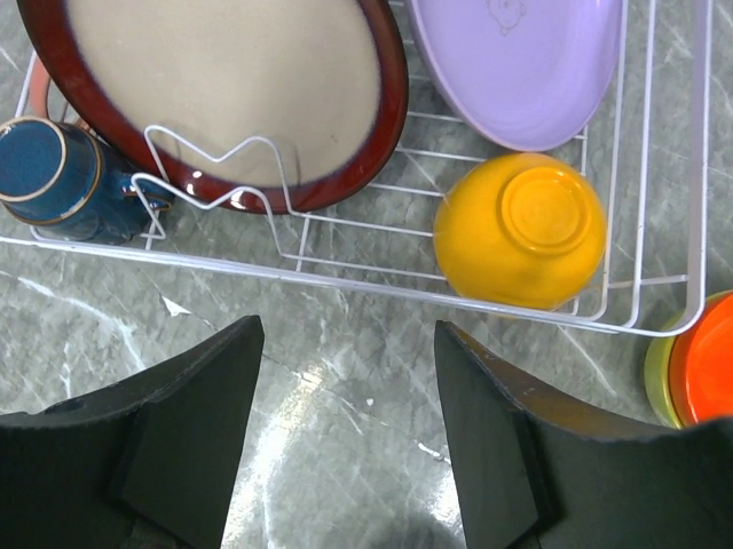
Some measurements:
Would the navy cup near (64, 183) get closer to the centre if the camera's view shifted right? No
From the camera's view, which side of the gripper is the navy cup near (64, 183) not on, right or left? Right
